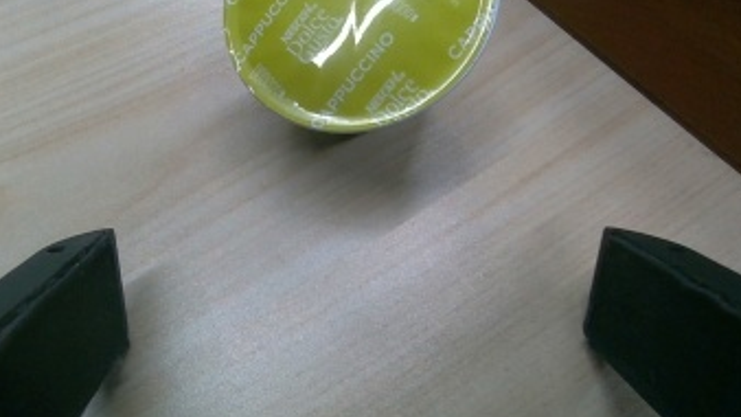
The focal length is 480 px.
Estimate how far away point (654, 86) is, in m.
0.123
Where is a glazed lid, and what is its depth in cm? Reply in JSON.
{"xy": [360, 25], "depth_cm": 9.2}
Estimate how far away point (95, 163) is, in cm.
11.8
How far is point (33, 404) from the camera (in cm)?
6.2
